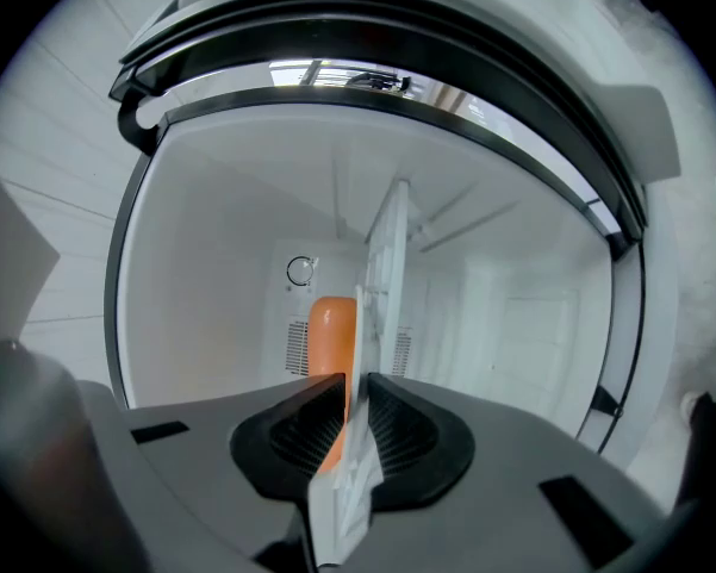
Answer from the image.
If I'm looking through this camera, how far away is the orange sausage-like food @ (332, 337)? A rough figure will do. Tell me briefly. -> It's roughly 0.13 metres from the lens.
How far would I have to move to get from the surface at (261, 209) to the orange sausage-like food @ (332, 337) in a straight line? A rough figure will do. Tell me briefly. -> Close to 0.15 metres.
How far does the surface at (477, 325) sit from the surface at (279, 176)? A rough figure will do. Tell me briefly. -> Somewhere around 0.37 metres.
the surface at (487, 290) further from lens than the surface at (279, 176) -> Yes.
